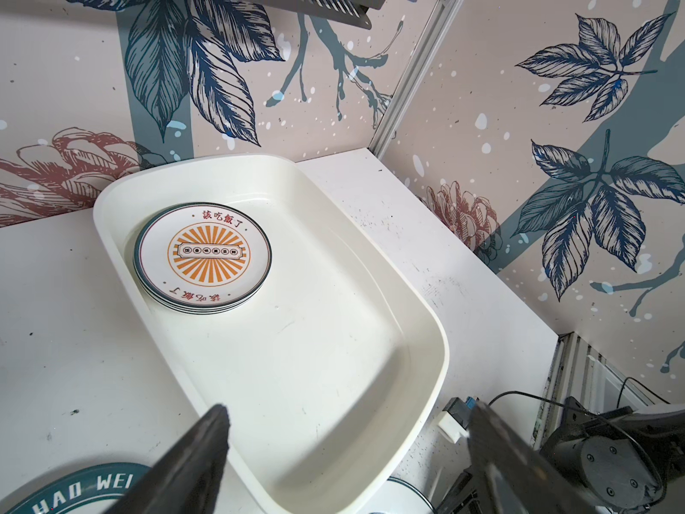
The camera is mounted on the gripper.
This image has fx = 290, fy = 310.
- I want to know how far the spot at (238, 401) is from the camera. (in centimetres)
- about 36.3 cm
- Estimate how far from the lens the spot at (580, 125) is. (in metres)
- about 0.577 m
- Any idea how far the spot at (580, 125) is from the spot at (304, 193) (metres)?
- about 0.577 m
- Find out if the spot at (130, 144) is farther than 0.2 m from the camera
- yes
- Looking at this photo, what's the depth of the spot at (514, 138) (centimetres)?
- about 66.3 cm
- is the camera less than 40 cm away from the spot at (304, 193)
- no
